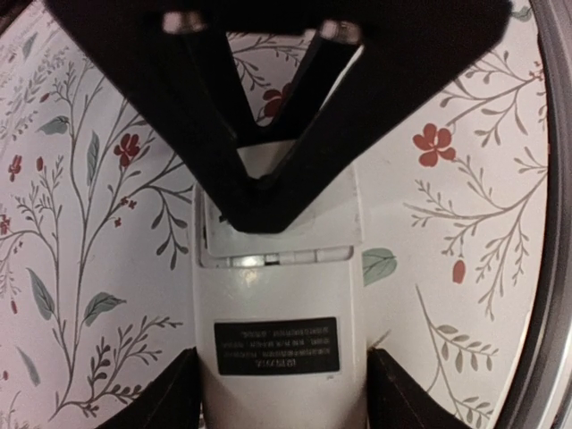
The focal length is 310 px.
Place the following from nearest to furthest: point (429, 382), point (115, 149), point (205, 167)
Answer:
point (205, 167), point (429, 382), point (115, 149)

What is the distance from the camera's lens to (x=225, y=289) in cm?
8.9

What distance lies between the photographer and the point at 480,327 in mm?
92

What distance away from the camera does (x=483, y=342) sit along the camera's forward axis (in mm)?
90

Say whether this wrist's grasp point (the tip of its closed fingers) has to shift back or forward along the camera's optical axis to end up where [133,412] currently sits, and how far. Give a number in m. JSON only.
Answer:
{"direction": "back", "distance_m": 0.038}

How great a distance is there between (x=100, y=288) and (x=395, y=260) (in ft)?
0.396

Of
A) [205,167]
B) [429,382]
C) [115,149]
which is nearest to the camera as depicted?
[205,167]

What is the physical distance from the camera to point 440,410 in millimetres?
55

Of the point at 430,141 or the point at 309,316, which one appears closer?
the point at 309,316

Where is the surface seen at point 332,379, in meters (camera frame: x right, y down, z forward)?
(0.015, 0.050, 0.080)

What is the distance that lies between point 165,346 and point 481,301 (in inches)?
4.79

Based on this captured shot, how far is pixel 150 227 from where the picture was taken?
116mm

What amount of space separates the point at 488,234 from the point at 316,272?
70mm

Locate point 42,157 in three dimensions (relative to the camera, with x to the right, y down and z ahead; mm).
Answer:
(-137, -30, 134)

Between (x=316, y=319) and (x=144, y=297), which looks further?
(x=144, y=297)

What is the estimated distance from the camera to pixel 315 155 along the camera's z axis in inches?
2.46

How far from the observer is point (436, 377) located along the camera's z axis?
90mm

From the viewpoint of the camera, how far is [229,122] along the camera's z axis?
97 millimetres

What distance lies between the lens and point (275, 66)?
0.123m

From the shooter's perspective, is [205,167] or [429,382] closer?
[205,167]

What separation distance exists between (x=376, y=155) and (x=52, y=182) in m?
0.159

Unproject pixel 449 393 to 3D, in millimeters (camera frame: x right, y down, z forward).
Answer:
(62, 68, 88)

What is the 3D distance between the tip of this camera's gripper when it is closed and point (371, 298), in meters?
0.037

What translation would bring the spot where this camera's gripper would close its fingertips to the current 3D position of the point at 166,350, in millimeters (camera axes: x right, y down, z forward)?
(-46, 3, 11)

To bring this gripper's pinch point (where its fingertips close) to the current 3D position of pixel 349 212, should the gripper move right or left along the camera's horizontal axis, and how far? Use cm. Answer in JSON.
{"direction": "right", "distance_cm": 1.9}

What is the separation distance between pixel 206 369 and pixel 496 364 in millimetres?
106

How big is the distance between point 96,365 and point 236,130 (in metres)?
0.118
